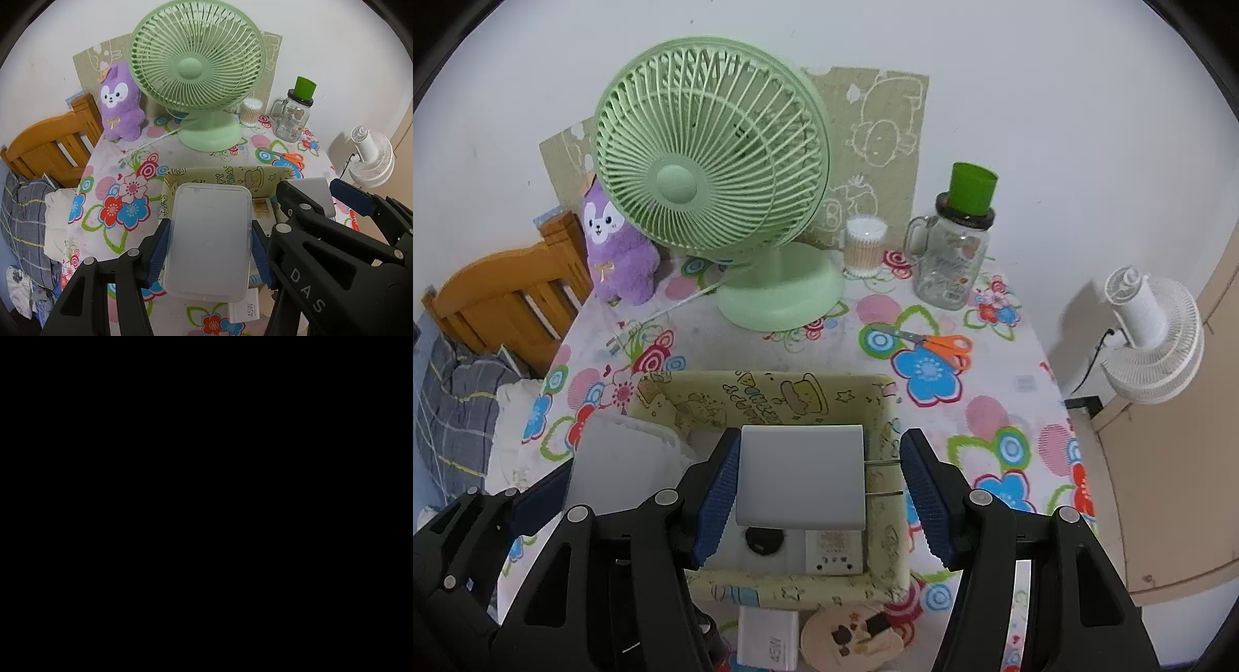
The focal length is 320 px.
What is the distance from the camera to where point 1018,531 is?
6.3 centimetres

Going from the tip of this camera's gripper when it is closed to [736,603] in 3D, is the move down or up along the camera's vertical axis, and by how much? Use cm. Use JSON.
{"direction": "down", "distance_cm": 10.2}

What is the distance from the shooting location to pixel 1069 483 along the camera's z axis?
0.249 metres

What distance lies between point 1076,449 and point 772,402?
34.4 cm

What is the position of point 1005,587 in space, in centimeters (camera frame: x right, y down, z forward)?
(3.7, 4.7, 4.3)

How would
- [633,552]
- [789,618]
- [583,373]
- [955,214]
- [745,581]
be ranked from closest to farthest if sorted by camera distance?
1. [633,552]
2. [745,581]
3. [789,618]
4. [955,214]
5. [583,373]

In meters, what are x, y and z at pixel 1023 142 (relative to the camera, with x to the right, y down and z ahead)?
(0.299, -0.316, 0.326)

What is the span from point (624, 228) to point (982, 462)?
1.704 feet

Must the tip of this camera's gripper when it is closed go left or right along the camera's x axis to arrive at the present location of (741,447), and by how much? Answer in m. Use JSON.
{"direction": "left", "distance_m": 0.031}

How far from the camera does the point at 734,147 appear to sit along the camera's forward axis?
170mm

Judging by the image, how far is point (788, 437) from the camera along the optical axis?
0.366 ft

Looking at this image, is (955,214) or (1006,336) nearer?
(955,214)

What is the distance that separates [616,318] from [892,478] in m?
0.444

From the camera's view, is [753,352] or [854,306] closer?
[753,352]

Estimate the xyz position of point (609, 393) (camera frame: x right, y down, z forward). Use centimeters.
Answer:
(-26.7, 4.9, 32.9)

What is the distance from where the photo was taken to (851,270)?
44.5 centimetres

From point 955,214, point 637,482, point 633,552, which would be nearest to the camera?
point 633,552

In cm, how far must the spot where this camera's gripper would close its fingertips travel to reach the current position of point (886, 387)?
10.4

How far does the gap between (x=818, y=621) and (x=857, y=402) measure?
0.616ft

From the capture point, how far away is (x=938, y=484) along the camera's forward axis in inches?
3.21

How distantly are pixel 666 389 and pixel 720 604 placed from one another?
0.634ft

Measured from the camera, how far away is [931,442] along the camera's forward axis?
292mm

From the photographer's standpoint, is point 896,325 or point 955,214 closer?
point 955,214

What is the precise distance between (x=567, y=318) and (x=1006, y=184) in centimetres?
90.6

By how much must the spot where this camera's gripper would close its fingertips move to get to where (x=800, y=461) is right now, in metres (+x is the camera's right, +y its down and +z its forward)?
(-0.010, 0.001, -0.022)

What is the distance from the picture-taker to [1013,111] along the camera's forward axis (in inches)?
11.44

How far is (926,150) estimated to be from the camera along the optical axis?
36.4 cm
